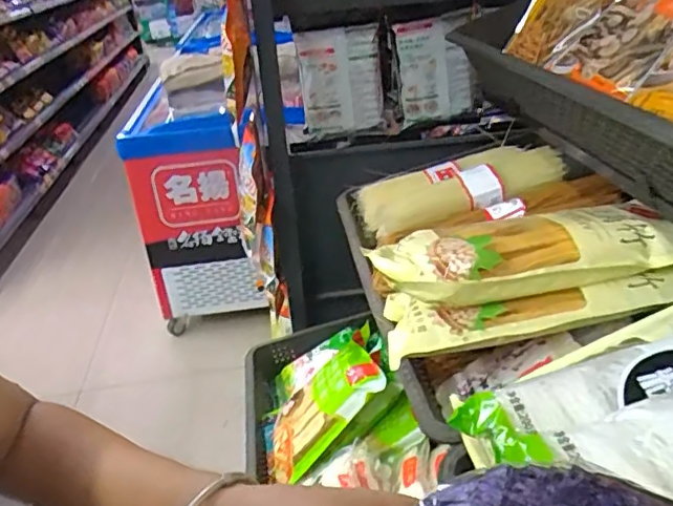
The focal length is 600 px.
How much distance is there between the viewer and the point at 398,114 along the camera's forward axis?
3.635ft

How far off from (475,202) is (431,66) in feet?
1.21

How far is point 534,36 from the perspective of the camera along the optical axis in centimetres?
82.5

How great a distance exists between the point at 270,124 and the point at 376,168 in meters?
0.20

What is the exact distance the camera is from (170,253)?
215.0cm

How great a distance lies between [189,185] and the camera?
6.760 feet

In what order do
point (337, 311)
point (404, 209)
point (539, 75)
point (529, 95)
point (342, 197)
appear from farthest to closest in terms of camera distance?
point (337, 311), point (342, 197), point (404, 209), point (529, 95), point (539, 75)

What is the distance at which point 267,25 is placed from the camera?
36.86 inches

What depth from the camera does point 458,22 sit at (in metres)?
1.04

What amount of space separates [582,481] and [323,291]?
35.08 inches

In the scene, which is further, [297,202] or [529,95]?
[297,202]

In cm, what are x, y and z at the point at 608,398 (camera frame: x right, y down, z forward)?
(19.3, 10.3, 42.5)

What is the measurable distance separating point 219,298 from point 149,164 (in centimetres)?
56.0

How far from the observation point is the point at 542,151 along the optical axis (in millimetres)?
857

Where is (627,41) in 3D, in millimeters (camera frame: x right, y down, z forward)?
(320, -232, 658)

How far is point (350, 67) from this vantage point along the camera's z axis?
1037mm

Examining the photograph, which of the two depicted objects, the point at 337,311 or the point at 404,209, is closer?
the point at 404,209

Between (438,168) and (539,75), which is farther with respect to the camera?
(438,168)

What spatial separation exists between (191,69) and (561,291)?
2.28 metres

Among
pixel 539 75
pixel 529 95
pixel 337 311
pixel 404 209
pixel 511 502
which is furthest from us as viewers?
pixel 337 311

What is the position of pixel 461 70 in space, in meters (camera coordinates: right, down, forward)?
(0.224, -0.326, 1.071)

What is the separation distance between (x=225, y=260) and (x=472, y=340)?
1672 mm

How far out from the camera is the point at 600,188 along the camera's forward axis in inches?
30.36
